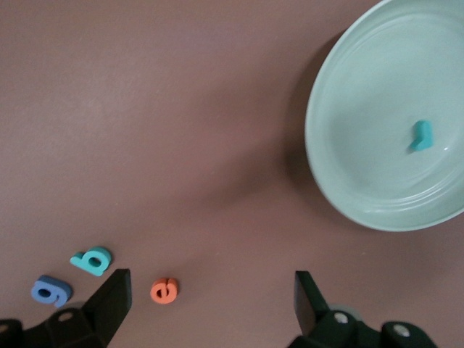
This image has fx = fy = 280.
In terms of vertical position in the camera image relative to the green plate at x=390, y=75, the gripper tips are further down.
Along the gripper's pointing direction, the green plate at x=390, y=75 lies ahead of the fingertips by 9cm.
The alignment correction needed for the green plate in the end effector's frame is 14cm to the right and 13cm up.
